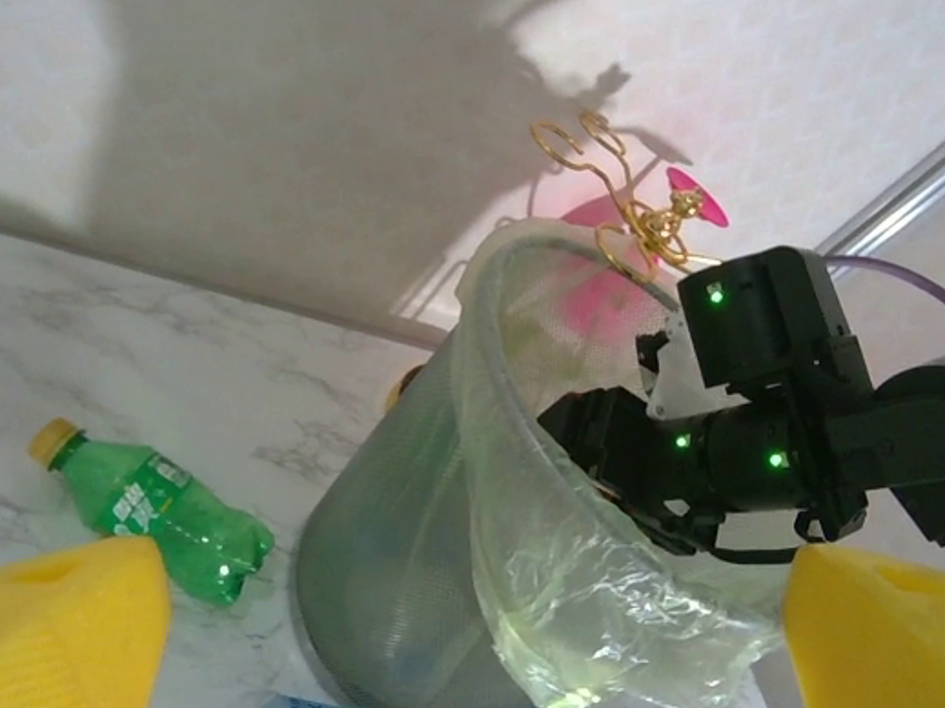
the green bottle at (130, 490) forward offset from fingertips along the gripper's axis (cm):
26.4
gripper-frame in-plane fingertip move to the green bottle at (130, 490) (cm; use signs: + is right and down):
(-21.3, 21.2)
